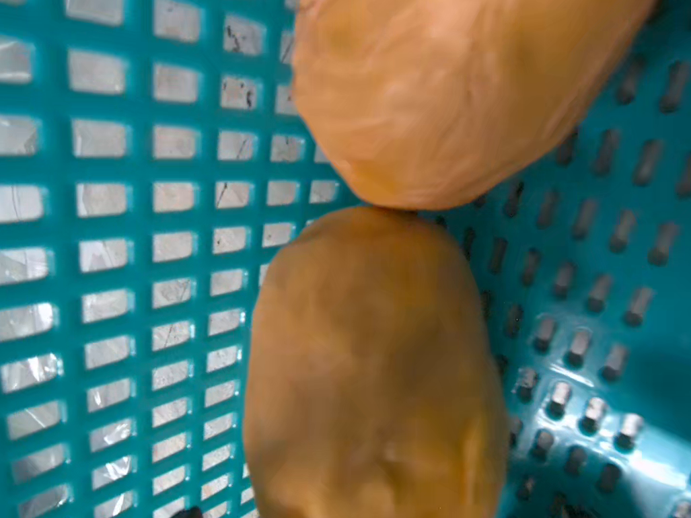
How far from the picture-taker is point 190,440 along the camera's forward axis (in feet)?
0.446

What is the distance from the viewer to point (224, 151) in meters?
0.115

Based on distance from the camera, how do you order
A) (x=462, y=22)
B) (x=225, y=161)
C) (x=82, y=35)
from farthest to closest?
(x=225, y=161) → (x=82, y=35) → (x=462, y=22)

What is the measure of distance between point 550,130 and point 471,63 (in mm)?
20

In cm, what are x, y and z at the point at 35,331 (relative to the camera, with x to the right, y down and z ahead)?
(-6.3, 1.4, 9.9)

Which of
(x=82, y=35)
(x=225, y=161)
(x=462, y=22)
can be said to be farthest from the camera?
(x=225, y=161)

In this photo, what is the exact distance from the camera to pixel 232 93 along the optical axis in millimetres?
111

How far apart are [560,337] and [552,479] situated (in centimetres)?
3.9

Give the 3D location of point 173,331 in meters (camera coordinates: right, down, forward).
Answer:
(-0.045, 0.018, 0.124)

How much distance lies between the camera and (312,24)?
0.082m

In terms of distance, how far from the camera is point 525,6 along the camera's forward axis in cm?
6.2

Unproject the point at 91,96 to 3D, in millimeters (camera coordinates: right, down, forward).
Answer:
(-46, -28, 90)

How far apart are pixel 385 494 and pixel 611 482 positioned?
67 millimetres

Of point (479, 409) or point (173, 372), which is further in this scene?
point (173, 372)

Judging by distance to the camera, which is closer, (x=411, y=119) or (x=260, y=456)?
(x=411, y=119)

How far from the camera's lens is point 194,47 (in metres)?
0.099

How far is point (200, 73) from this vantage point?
102mm

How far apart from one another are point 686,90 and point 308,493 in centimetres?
10.7

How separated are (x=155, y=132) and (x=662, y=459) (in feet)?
0.452

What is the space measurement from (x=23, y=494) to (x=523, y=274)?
12.8 centimetres

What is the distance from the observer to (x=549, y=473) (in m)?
0.118

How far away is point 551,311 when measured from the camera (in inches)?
4.36
